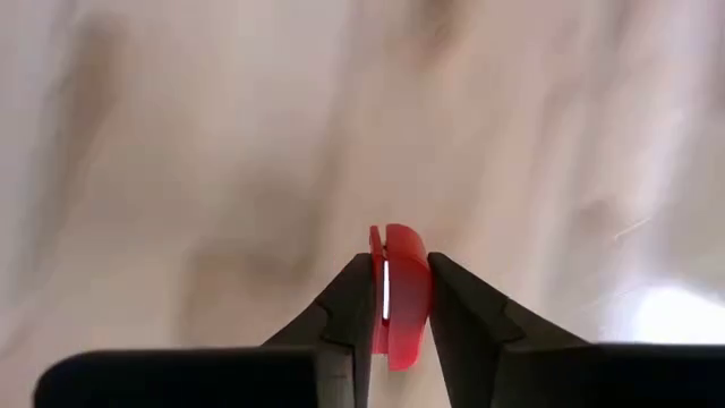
- So how far away from us is the small red stapler remover at (399, 297) in this picture?
- Around 3.8 inches
- For this image, determine the depth of the surface at (596, 220).
- Around 5.8 inches
- Give me the depth of the surface at (261, 252).
- Around 5.1 inches
- Is the camera more than 2.4 inches away from the surface at (499, 214)? Reply YES or NO.
- YES
- Estimate depth: the surface at (179, 25).
- Around 4.7 inches
